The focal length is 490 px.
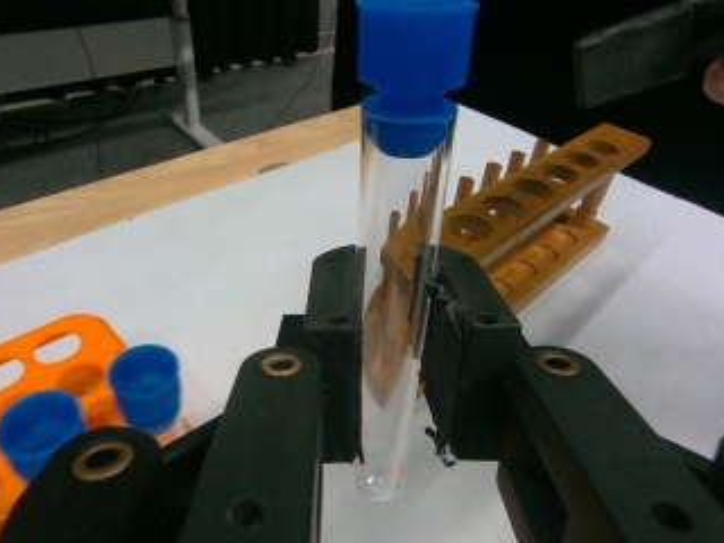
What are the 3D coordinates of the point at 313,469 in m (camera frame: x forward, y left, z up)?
(0.053, 0.005, -0.022)

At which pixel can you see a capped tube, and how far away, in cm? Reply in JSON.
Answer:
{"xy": [406, 281], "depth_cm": 7.5}

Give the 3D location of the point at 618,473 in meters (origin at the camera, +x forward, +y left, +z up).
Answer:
(0.052, -0.027, -0.021)

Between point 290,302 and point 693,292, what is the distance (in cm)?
28.3

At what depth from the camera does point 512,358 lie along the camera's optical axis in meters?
0.07

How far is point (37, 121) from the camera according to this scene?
1.75 metres

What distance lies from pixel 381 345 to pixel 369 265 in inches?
0.63

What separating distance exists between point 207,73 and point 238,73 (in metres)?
0.16

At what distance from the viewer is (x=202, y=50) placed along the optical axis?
2130 millimetres

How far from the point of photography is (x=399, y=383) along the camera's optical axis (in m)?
0.09

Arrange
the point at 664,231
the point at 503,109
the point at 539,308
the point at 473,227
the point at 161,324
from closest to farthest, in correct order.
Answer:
the point at 473,227, the point at 161,324, the point at 539,308, the point at 664,231, the point at 503,109

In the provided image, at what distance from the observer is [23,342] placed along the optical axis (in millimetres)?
198

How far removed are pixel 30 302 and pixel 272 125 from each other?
1.75 meters

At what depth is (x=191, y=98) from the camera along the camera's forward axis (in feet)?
5.51

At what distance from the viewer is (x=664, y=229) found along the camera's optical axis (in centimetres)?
41.8

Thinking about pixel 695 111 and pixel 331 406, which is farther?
pixel 695 111

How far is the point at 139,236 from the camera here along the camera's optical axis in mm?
334

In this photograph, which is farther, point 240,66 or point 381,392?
point 240,66
